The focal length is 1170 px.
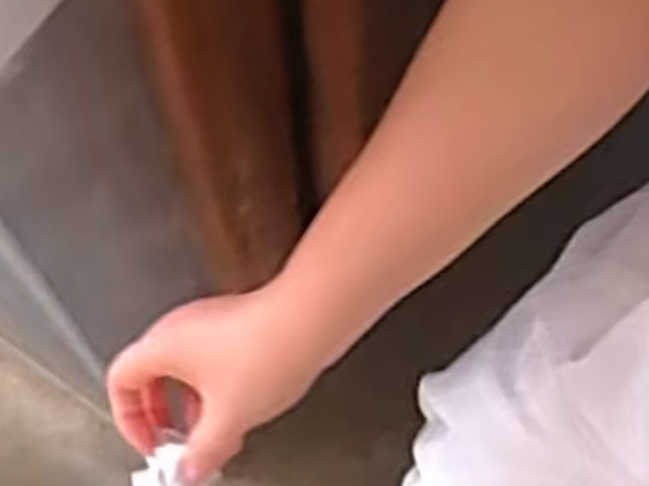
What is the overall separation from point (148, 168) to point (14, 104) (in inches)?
9.14

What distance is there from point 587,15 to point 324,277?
157mm

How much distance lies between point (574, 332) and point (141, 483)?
253mm

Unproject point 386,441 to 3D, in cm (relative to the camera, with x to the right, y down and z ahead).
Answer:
(6.9, 22.3, 131.7)

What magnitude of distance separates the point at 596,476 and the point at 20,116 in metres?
0.40

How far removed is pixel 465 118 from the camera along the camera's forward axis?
1.527 ft

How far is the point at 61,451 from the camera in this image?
4.599 feet

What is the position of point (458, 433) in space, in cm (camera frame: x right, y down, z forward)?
(9.0, 12.7, 78.8)

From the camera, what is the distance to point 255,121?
2.695ft

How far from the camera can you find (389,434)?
1.31 meters

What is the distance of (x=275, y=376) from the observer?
0.54 m

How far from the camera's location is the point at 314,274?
0.51 metres

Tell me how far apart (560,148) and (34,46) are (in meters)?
0.28

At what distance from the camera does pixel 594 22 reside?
44.6 centimetres

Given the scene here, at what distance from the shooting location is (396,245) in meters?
0.50

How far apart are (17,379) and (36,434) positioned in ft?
0.25

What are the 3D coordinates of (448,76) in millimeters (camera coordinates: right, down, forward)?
(49, -66, 460)

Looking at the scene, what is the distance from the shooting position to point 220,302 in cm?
57.3
